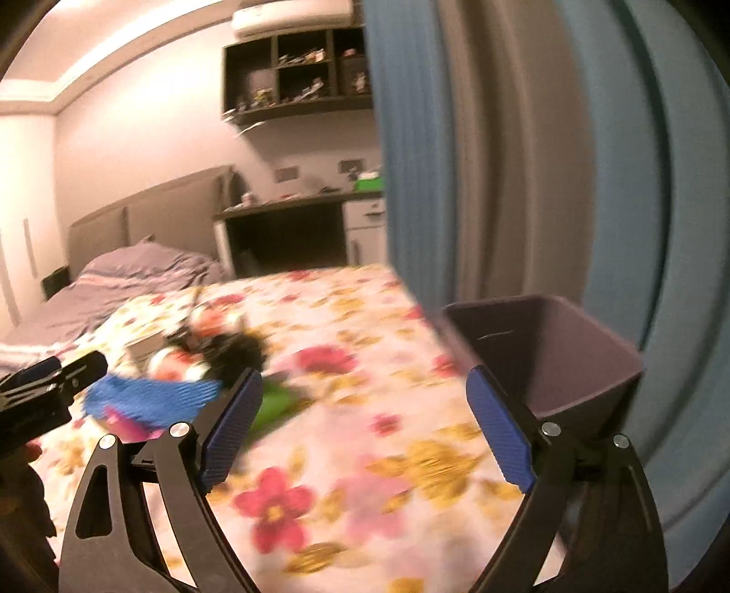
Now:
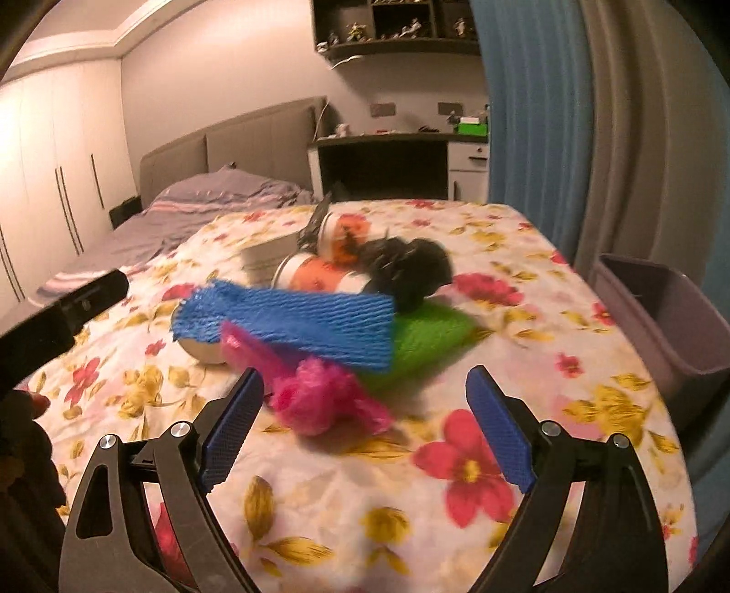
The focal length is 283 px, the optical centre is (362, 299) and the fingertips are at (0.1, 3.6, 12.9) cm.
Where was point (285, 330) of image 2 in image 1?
[145, 411]
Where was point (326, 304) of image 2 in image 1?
[174, 391]
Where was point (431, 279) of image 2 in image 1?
[248, 365]
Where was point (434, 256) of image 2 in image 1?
[245, 348]
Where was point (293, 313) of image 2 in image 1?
[152, 398]
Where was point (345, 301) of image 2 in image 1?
[186, 387]
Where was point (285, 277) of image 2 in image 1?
[152, 369]
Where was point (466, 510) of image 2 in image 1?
[268, 541]
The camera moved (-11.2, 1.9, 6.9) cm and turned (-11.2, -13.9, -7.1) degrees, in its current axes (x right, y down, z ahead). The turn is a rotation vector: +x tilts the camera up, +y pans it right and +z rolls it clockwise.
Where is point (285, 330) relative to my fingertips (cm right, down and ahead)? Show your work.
Same point in image 1: (145, 411)
Lens distortion: too large to triangulate
Depth ~ 18.7 cm
Right of the camera = (x - centre x) * depth / focal length = (285 - 362) * 18.7 / 283 = -5.1 cm
Down from the camera = (y - centre y) * depth / focal length = (330 - 299) * 18.7 / 283 = 2.0 cm
From the fingertips = (right, down, depth) - fingertips = (-5.1, 2.0, 18.7) - (0.1, 3.6, 12.9) = (-5.2, -1.6, 5.8) cm
Between the fingers? no
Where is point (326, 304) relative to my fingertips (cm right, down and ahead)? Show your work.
Same point in image 1: (174, 391)
Lens distortion: too large to triangulate
Depth ~ 21.9 cm
Right of the camera = (x - centre x) * depth / focal length = (326 - 362) * 21.9 / 283 = -2.8 cm
Down from the camera = (y - centre y) * depth / focal length = (304 - 299) * 21.9 / 283 = 0.4 cm
From the fingertips = (right, down, depth) - fingertips = (-2.8, 0.4, 21.9) - (0.1, 3.6, 12.9) = (-2.9, -3.2, 9.0) cm
Between the fingers? no
